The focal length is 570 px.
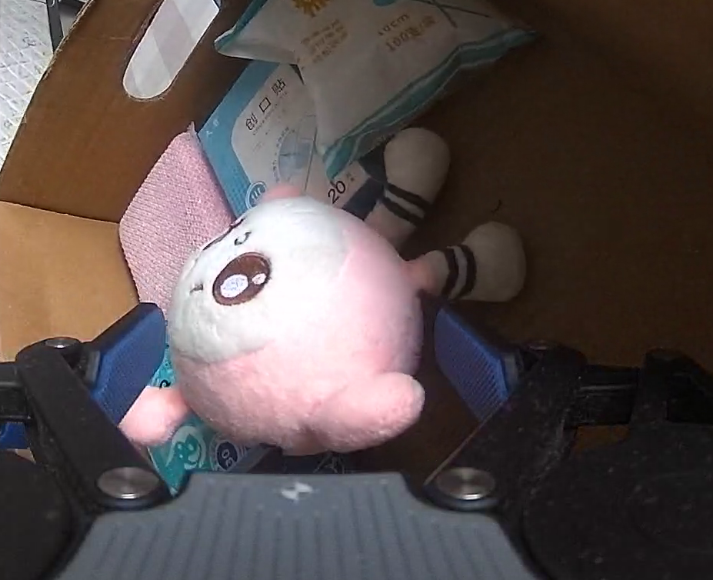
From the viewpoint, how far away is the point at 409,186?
20.7 cm

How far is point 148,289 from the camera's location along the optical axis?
30.6 cm

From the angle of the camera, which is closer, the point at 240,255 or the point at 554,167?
the point at 240,255

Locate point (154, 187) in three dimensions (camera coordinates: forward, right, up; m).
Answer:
(0.313, -0.116, 0.057)

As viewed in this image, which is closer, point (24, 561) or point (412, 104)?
point (24, 561)

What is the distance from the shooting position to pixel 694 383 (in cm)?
8.2

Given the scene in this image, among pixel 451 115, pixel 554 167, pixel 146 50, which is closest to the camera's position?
pixel 554 167

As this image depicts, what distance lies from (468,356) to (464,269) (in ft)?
0.221

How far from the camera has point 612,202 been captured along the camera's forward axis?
172 millimetres

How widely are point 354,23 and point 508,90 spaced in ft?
0.214

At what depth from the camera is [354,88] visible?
20.3cm

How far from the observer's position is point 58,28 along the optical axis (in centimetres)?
140.2

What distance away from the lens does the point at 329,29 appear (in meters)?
0.214

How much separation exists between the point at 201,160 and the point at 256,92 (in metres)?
0.054

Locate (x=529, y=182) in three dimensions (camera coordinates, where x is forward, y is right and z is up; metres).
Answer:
(0.193, 0.061, 0.036)

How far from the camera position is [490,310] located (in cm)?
20.0

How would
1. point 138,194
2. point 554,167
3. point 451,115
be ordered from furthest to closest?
point 138,194
point 451,115
point 554,167

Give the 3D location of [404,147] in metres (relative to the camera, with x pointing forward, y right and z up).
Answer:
(0.206, 0.018, 0.052)

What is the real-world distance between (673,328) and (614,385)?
3.36 inches

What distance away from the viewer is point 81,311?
11.59 inches

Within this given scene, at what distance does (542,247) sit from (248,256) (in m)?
0.100

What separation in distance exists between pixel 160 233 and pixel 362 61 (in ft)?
0.517

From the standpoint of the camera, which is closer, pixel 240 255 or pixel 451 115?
pixel 240 255
